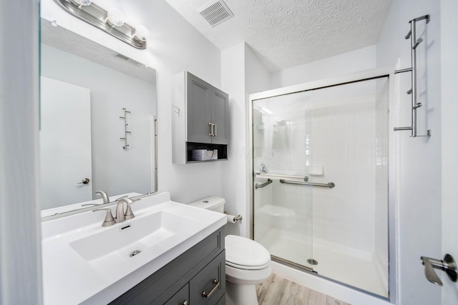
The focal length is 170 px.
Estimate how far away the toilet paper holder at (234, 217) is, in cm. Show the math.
Opposite edges: (224, 213), (242, 217)
True span: about 20.2 cm
Span in pixels = sqrt((242 - 224)^2 + (217 - 213)^2) = 18 px
Depth = focal length * true span / span in pixels = 170 * 20.2 / 18 = 190.8 cm
